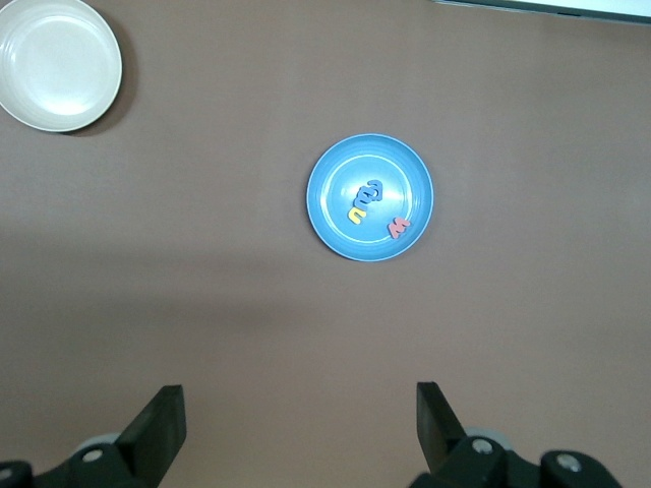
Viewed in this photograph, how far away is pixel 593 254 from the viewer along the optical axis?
65.3 cm

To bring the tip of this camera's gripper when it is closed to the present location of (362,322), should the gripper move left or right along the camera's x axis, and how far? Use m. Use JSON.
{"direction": "right", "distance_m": 0.068}

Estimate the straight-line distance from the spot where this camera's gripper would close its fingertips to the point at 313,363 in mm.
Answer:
505

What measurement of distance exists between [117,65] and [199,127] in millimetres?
148

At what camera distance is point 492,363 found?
662 mm

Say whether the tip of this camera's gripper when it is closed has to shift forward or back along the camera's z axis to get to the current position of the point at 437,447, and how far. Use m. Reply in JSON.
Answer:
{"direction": "back", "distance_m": 0.043}

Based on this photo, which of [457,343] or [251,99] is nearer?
[251,99]

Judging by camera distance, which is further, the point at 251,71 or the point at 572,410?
the point at 572,410

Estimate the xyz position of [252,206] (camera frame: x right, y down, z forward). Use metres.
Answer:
(-0.119, -0.062, 0.627)

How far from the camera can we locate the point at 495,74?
0.625 meters

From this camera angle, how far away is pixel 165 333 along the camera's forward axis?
637 mm

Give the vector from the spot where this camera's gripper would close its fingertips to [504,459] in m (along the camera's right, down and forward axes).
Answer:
(0.056, -0.005, -0.064)

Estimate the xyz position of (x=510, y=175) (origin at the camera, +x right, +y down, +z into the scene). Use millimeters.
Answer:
(297, -115, 638)

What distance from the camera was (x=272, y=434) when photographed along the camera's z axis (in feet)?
2.156

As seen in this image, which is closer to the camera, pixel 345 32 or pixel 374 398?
pixel 345 32

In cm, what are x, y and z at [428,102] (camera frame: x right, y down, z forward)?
(16.1, -22.9, 62.5)

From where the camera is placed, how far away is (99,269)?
2.050 ft

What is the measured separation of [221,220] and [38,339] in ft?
1.165

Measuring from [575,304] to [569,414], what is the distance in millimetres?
193

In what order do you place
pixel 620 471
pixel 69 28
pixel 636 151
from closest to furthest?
pixel 69 28
pixel 636 151
pixel 620 471

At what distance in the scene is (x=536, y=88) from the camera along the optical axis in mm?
629

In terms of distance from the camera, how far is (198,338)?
64.0 centimetres

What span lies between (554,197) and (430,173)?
0.694 ft

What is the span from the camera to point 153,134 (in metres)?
0.612

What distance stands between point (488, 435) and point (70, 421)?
2.306ft

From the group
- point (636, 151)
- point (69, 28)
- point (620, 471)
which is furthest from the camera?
point (620, 471)

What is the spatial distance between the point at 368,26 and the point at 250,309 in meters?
0.486
